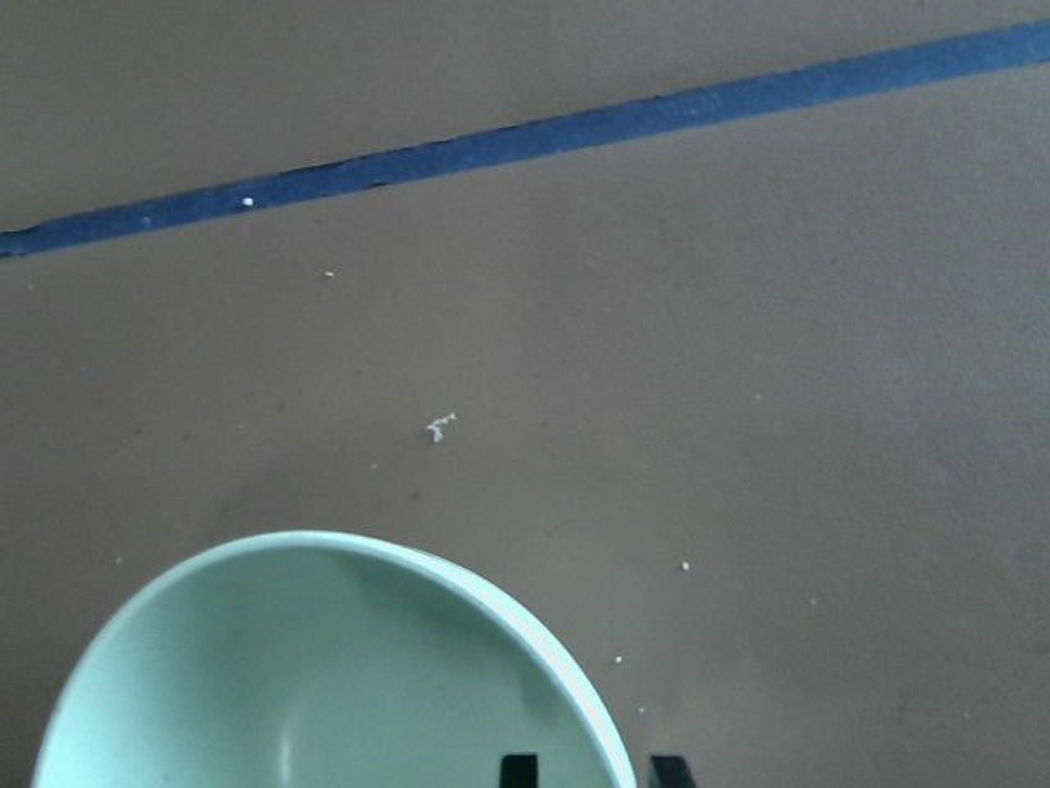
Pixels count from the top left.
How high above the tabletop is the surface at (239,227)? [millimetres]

0 millimetres

